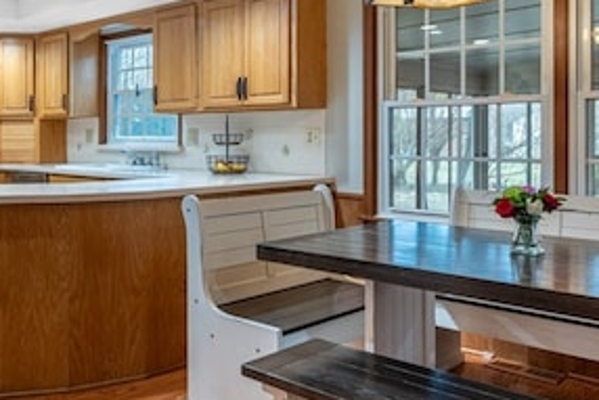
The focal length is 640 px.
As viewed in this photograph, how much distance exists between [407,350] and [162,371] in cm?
128

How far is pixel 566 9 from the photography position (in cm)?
335

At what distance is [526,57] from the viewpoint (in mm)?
3547

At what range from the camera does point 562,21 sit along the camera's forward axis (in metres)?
3.37

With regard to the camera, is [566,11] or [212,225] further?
[566,11]

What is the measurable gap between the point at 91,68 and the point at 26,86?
82cm

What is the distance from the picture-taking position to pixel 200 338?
2.74 m

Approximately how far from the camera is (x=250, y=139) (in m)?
4.62

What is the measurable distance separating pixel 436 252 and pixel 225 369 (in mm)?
969

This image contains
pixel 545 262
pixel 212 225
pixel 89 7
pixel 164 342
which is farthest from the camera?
pixel 89 7

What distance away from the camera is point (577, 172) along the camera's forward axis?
3.41 metres

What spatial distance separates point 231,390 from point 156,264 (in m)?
0.85

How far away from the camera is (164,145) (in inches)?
201

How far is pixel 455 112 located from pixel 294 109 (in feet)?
3.42

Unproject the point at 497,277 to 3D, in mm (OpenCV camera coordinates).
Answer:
(568, 219, 1999)

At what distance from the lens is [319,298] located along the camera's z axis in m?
2.96

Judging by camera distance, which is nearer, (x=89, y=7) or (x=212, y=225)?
(x=212, y=225)

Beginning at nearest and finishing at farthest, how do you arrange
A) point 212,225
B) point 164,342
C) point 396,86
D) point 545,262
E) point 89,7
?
point 545,262 < point 212,225 < point 164,342 < point 396,86 < point 89,7

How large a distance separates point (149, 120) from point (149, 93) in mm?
236

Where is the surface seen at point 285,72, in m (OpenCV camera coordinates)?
(-0.10, -0.81, 3.97)

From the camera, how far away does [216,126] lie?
478 cm

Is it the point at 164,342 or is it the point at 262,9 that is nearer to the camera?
the point at 164,342

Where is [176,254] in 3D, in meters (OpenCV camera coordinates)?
(-0.65, 0.28, 3.30)
